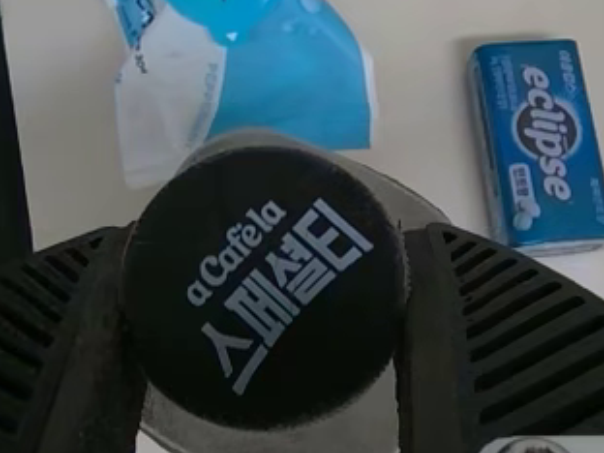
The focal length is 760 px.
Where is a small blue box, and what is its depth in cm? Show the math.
Location: (548, 200)
Opposite edges: (526, 42), (557, 252)
Size in the image = √((557 - 526)² + (252 - 42)²) = 212 px
Physical size ≈ 7.9 cm
Distance = focal length × physical size / size in the image = 760 × 7.9 / 212 = 28.3 cm
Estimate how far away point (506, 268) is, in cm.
10.5
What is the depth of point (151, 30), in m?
0.235
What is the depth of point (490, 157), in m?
0.272
